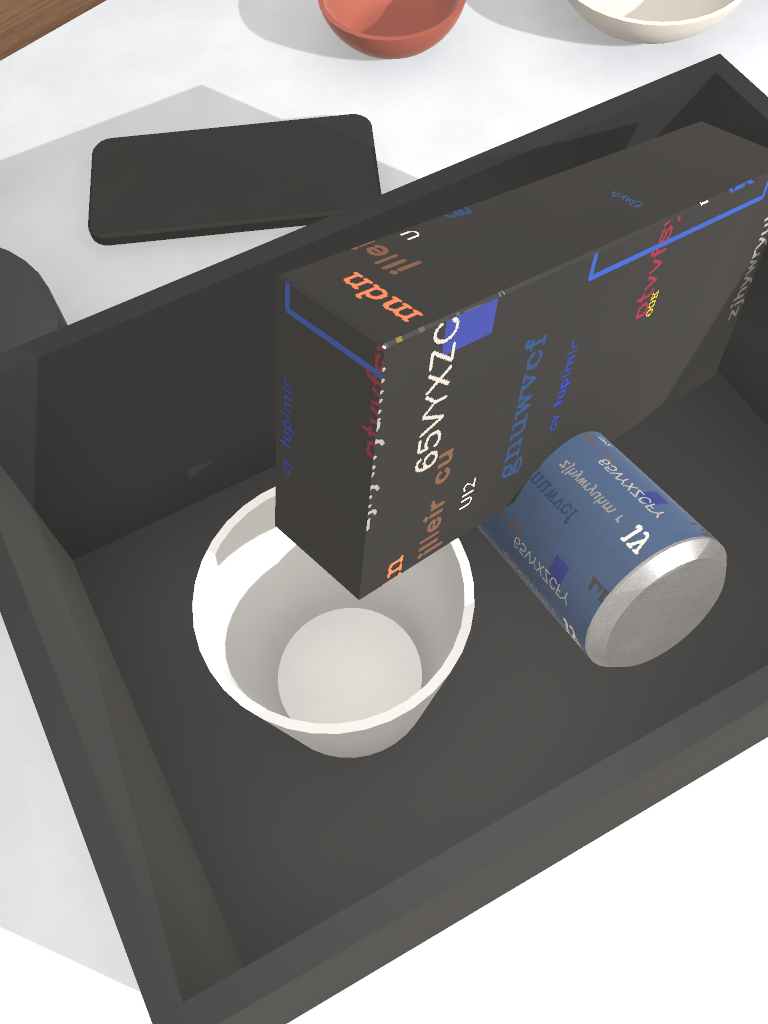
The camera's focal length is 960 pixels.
(1) Camera-to-box at (503, 343) range, in millimetres?
Solution: The z-distance from the camera to the box at (503, 343) is 248 mm.
(2) Which sits further from the lens, the cup at (327, 636) or the phone at (230, 178)?
Solution: Of the phone at (230, 178) and the cup at (327, 636), the one farther from the camera is the phone.
(3) What's the range from the camera to the bowl at (391, 24), in millimetres?
Solution: Measured from the camera, the bowl at (391, 24) is 544 mm away.
(4) What's the camera depth reading for pixel (107, 941), in millimetres?
Solution: Pixel (107, 941) sits 327 mm from the camera.
(5) More than 400 mm between the camera and pixel (571, 346)? Write 1 for yes and 0 for no.
Solution: 0
(6) What's the camera depth reading for pixel (329, 710), in millimetres?
Solution: The camera is separated from pixel (329, 710) by 355 mm.
(7) Work out how far pixel (550, 551) is from the camera's viewpoint. Report lengths in millimetres.
Solution: The camera sees pixel (550, 551) at a depth of 295 mm.
(8) From this vantage point, how far off is pixel (398, 731), in millimetres?
Solution: The z-distance from the camera to pixel (398, 731) is 316 mm.
